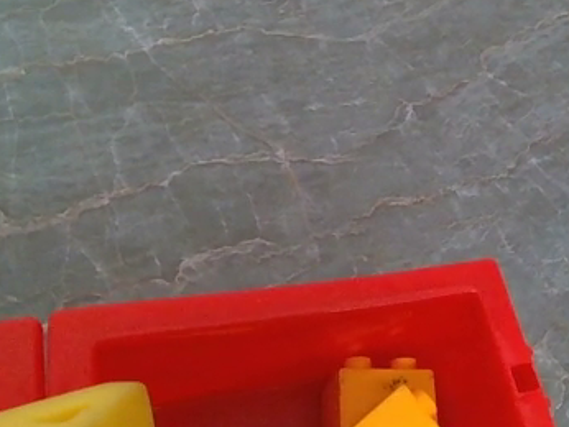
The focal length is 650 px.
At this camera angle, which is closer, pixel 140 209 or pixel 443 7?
pixel 140 209

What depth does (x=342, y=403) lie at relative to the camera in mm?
204

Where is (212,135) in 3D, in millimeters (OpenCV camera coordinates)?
(-30, -34, 282)

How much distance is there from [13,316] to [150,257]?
4.9cm

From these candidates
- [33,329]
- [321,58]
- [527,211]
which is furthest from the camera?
[321,58]

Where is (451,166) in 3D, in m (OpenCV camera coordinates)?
(0.077, -0.022, 0.291)

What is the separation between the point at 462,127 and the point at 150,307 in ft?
0.635

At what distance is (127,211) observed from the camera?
26.1cm

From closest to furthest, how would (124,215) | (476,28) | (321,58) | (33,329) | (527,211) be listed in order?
(33,329) < (124,215) < (527,211) < (321,58) < (476,28)

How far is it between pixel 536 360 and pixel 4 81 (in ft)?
0.809

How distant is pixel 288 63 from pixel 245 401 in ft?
0.517

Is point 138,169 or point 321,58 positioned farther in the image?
point 321,58

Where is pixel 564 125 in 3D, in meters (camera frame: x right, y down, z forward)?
(0.143, -0.045, 0.313)

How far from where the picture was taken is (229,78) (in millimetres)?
297

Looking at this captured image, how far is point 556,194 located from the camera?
293mm

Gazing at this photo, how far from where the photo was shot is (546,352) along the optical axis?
0.842 ft

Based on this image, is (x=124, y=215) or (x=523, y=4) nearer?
(x=124, y=215)

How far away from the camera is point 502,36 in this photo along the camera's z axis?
1.100 feet

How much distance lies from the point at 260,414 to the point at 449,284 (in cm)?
8.5

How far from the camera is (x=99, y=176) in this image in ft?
0.872

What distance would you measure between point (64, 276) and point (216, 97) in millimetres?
99

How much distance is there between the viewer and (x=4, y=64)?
0.930ft

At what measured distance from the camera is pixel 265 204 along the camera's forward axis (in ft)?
0.886
